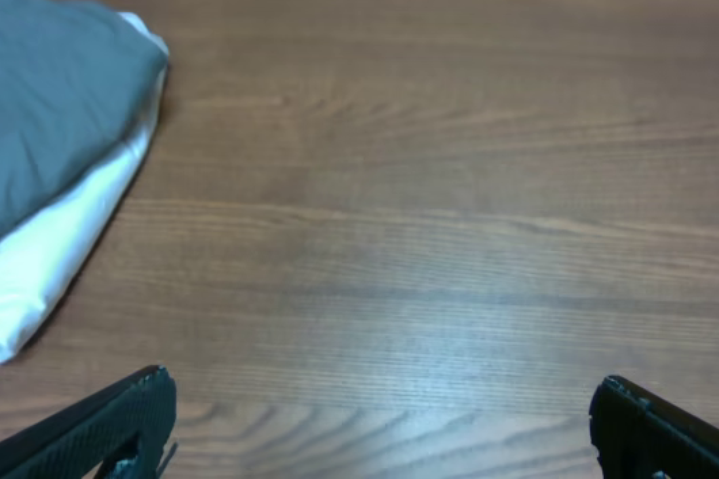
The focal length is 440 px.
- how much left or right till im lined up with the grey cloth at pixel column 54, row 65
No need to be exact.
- 248 mm left
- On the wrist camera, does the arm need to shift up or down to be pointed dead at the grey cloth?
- up
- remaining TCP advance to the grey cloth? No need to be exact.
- 277 mm
